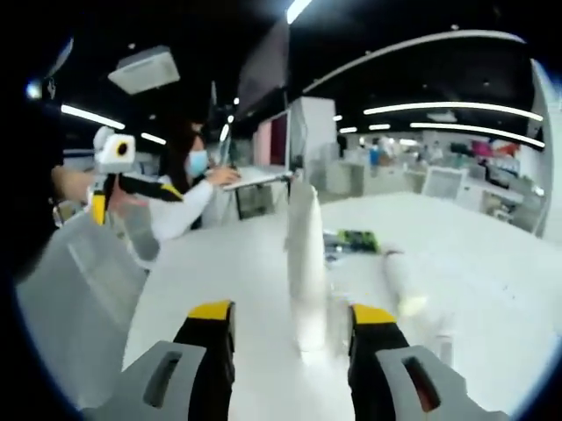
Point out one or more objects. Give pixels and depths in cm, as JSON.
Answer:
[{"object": "monitor", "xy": [274, 140], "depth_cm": 73.9}]

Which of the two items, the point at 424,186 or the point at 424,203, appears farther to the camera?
the point at 424,186

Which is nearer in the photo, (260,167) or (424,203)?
(424,203)

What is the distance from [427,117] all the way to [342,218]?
16.541ft

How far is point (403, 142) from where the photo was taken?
396.8 cm

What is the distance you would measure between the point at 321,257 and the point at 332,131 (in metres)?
4.816

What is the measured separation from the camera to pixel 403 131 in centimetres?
391.0

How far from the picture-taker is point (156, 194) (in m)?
0.256

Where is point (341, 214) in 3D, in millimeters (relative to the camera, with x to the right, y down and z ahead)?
(168, -17, 618)

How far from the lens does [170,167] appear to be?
629 mm

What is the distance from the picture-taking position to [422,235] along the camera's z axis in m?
0.413

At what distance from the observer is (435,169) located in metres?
1.165

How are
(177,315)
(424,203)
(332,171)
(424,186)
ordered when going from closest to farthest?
1. (177,315)
2. (424,203)
3. (424,186)
4. (332,171)

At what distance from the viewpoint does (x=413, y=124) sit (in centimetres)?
365.1

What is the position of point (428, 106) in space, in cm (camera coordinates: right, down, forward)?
(345.9, -285.1, 307.6)

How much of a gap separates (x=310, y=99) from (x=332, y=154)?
1611mm

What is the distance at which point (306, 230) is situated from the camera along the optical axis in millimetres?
102

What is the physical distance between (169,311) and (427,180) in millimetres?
1759
